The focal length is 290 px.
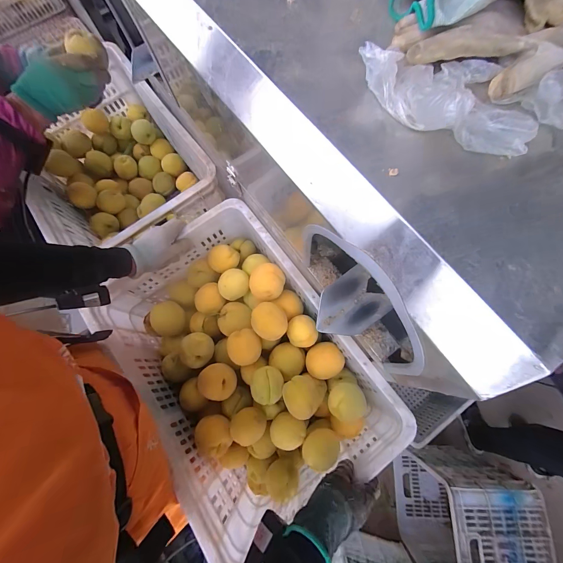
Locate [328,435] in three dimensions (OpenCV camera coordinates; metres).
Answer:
(0.089, 0.288, 0.539)

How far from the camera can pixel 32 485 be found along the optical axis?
0.645ft

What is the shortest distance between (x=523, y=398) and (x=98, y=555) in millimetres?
1969

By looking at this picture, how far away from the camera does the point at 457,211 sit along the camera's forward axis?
222 mm

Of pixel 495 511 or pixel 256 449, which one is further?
pixel 495 511

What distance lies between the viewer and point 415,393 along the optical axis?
1215 mm

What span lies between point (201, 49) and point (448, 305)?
36.9 cm

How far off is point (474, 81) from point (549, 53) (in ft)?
0.189

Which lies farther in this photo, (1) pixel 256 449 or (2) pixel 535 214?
(1) pixel 256 449

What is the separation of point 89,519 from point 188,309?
44.3 cm

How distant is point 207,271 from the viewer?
640 millimetres

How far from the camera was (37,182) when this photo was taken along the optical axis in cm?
64.3

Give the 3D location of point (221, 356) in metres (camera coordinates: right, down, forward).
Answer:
(-0.125, 0.155, 0.604)

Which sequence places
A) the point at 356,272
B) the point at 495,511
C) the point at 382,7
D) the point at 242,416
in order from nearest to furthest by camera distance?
the point at 382,7, the point at 356,272, the point at 242,416, the point at 495,511

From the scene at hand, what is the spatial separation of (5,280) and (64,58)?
1.171 feet

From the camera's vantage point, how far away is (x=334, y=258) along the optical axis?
0.475 m

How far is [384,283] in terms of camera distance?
24.3 cm

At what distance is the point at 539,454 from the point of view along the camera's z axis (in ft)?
3.016

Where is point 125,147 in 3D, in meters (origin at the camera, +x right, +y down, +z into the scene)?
(-0.468, -0.402, 0.866)

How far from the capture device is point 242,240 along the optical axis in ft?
2.226

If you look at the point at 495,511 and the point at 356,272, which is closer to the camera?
the point at 356,272

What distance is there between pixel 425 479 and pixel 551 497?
3.124 ft

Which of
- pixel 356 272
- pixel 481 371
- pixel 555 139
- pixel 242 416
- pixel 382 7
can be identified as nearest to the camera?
pixel 481 371
